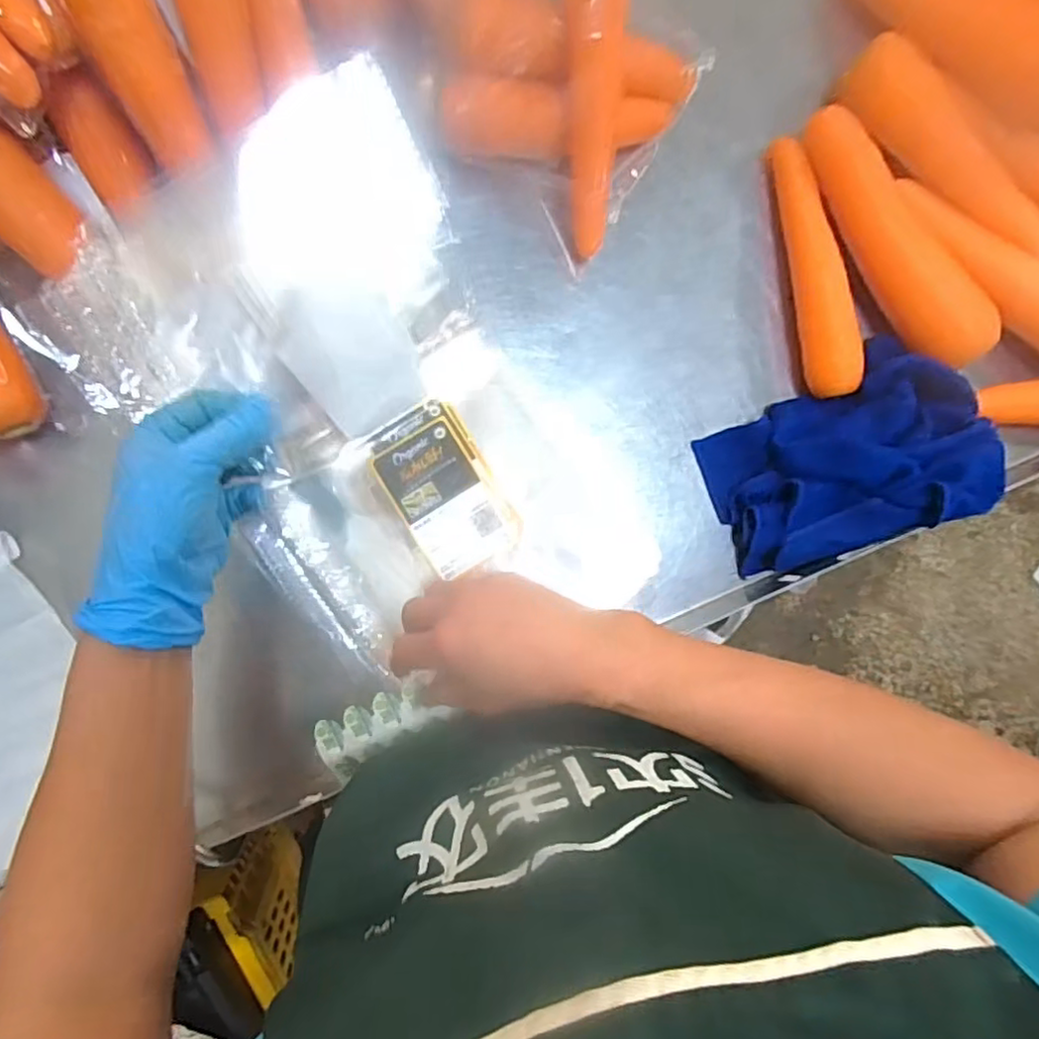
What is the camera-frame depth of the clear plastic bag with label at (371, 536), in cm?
44.4
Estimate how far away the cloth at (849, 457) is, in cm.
45.2
